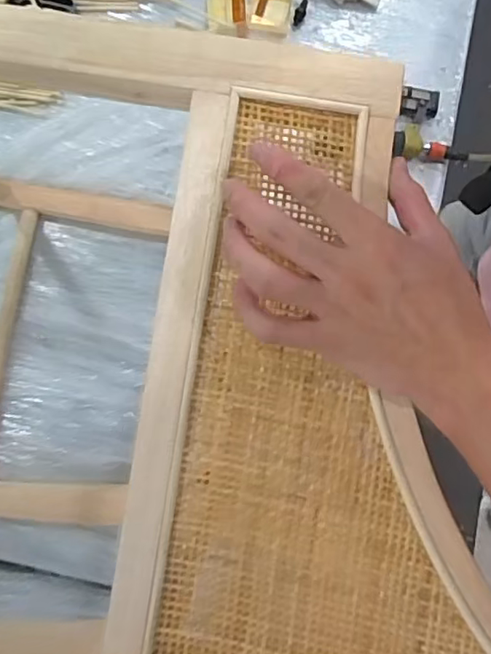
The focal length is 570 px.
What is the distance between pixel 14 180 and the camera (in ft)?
2.912

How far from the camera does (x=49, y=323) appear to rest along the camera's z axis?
862 mm

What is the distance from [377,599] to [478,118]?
1352 millimetres

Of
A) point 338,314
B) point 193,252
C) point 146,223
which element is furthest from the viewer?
point 146,223

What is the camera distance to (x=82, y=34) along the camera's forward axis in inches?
14.13

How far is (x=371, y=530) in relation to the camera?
361 mm

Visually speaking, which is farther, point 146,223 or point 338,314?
point 146,223

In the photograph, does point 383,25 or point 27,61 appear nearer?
point 27,61

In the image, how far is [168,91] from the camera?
0.363 m

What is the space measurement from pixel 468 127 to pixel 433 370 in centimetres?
128.6

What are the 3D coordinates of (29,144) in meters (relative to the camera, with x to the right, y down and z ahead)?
(-0.343, -0.292, 0.899)

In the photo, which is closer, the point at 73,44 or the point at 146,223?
the point at 73,44

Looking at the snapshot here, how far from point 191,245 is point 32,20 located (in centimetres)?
18.0

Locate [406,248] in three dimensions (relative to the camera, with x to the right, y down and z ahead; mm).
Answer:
(87, -43, 302)

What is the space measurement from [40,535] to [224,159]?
2.264 feet

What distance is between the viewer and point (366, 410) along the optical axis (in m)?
0.357

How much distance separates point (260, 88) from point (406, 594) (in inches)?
12.94

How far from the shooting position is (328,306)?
1.021ft

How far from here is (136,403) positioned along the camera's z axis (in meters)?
0.846

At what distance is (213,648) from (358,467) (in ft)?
0.474

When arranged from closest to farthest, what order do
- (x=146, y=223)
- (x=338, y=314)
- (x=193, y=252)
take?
(x=338, y=314)
(x=193, y=252)
(x=146, y=223)

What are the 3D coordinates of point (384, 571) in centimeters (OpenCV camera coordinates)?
(8.6, 14.9, 36.1)

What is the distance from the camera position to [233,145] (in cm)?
35.8
